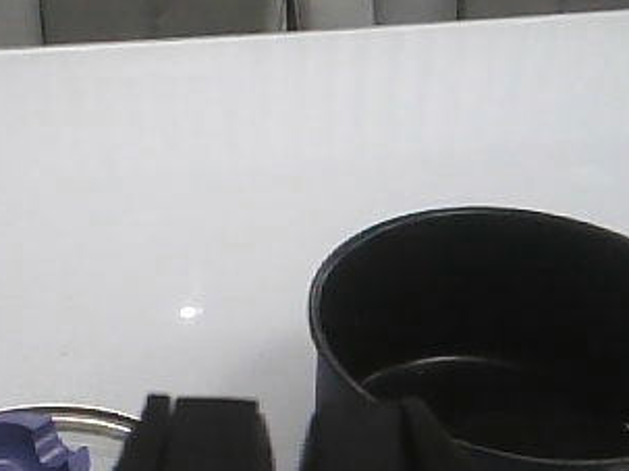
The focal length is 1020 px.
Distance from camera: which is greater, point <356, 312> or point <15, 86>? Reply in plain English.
Point <15, 86> sits farther back.

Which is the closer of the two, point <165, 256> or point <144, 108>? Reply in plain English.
Point <165, 256> is closer to the camera.

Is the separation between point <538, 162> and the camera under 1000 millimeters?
Yes.

